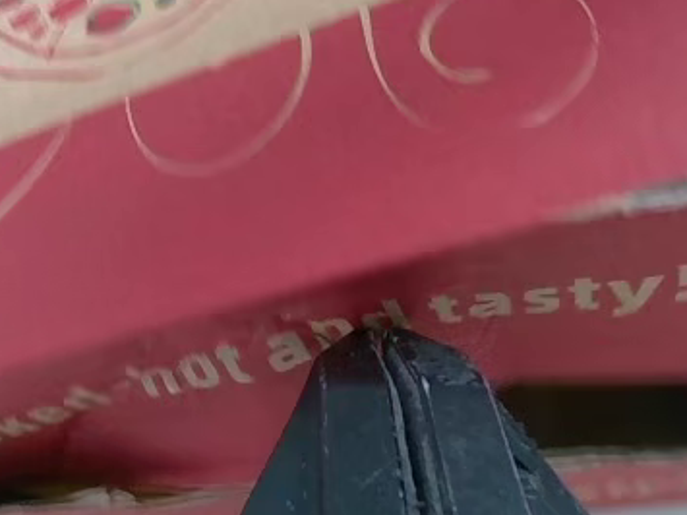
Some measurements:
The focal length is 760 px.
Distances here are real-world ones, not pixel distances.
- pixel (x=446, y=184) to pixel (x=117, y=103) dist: 6.2 centimetres
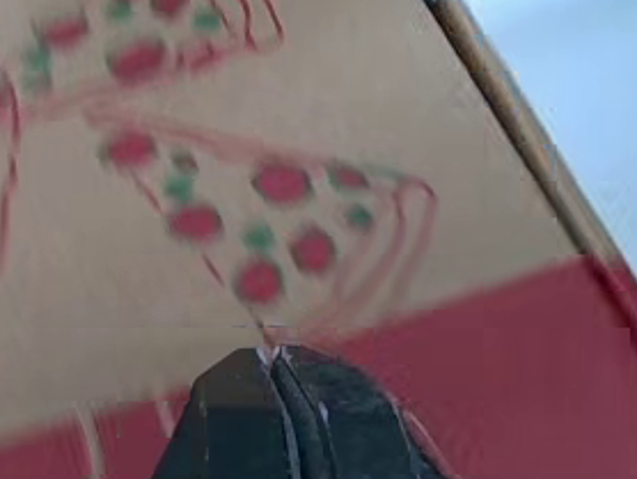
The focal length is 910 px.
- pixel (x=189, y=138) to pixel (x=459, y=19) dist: 4.5 centimetres
